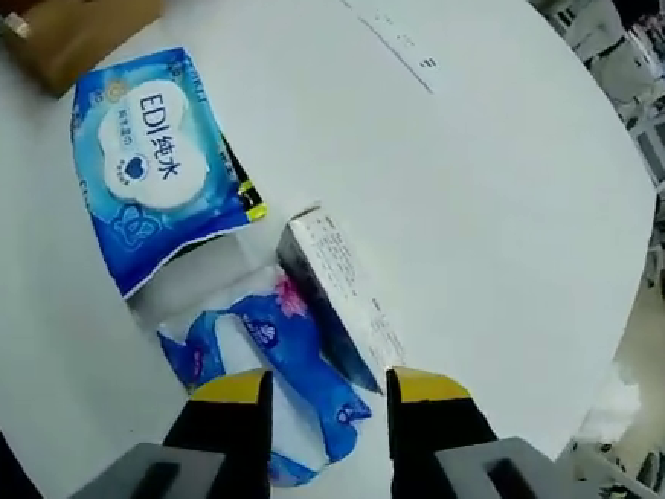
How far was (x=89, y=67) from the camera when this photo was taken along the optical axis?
219 mm

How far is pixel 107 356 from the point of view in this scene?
7.38 inches

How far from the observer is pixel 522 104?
366mm

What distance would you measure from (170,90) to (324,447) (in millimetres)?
266

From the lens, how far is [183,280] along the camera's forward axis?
216mm

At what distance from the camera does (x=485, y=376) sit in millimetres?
260

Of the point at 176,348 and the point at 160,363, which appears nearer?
the point at 176,348

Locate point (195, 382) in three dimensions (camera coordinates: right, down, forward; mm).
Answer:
(-76, 75, 158)

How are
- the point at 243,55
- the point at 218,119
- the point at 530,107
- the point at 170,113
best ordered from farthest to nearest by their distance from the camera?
the point at 530,107
the point at 243,55
the point at 218,119
the point at 170,113

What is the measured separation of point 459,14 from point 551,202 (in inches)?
13.19

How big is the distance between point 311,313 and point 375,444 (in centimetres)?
12.9

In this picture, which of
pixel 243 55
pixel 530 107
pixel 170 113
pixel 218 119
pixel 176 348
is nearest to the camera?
pixel 176 348

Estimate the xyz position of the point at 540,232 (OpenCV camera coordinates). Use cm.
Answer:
(24.1, -1.6, 31.6)

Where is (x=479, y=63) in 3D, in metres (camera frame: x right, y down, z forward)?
(0.209, -0.258, 0.362)

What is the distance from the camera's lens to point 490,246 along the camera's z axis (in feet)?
0.954

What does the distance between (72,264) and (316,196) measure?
21.0 centimetres

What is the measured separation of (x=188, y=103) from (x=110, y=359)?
201 millimetres

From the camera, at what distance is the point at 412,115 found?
0.302 metres

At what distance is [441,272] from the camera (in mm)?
270

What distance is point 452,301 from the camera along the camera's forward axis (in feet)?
0.875

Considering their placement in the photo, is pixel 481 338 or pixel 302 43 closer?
pixel 481 338

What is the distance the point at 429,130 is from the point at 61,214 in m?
0.356

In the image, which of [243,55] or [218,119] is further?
[243,55]
